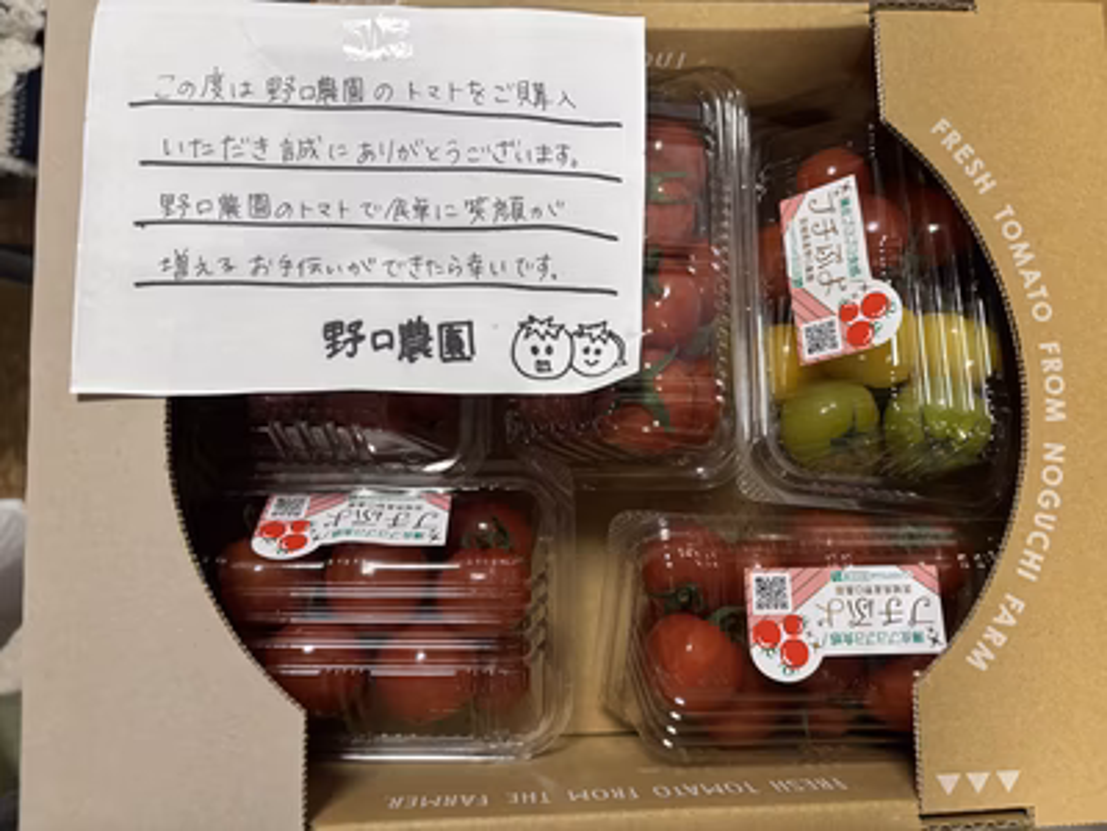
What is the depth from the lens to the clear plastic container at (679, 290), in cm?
30.6
